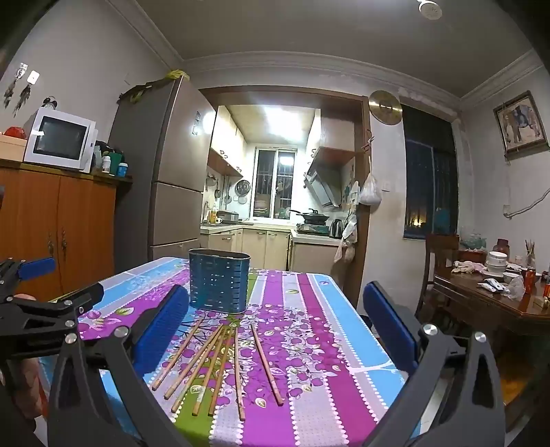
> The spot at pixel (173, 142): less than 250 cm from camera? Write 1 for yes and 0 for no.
1
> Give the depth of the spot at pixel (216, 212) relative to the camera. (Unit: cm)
330.1 cm
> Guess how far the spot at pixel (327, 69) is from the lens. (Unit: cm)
154.0 cm
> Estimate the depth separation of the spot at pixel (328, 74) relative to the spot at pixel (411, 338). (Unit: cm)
148.6 cm
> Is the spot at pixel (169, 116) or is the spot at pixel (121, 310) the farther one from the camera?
The spot at pixel (169, 116)
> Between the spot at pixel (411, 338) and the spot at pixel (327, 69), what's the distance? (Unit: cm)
218.0 cm
